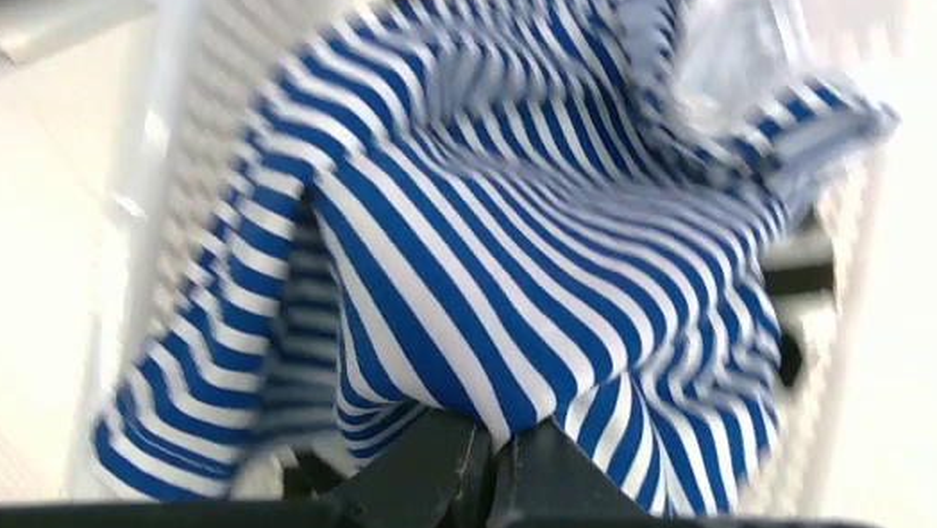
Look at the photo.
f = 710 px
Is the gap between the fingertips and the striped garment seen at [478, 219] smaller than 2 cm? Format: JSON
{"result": false}
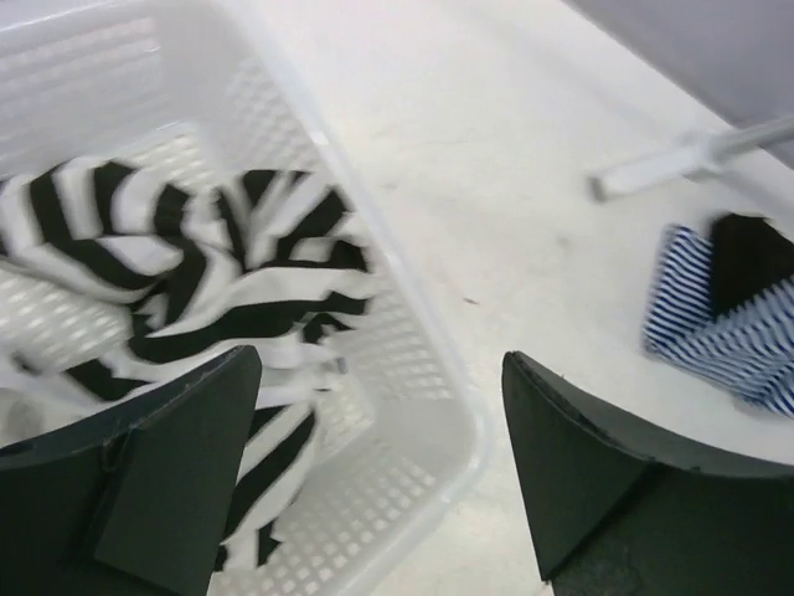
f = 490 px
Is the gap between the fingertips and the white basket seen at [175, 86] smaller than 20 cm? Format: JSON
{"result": false}
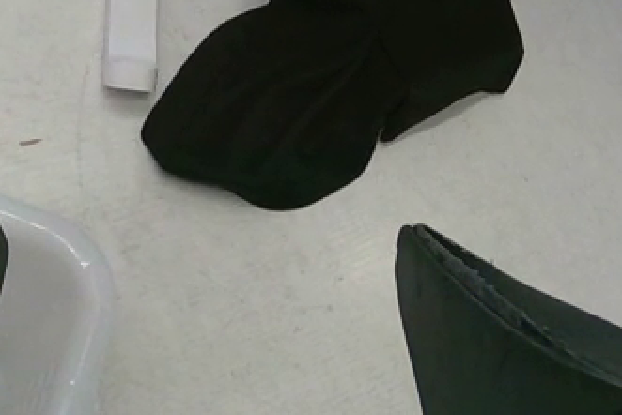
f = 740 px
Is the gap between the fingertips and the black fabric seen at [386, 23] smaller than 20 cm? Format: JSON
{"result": false}
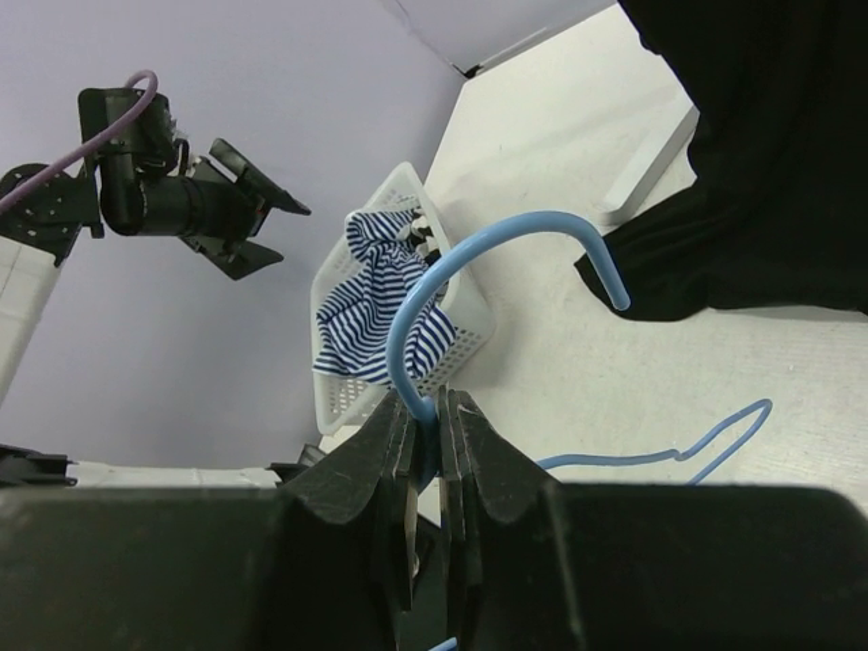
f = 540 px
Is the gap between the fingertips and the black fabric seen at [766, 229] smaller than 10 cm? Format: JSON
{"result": false}
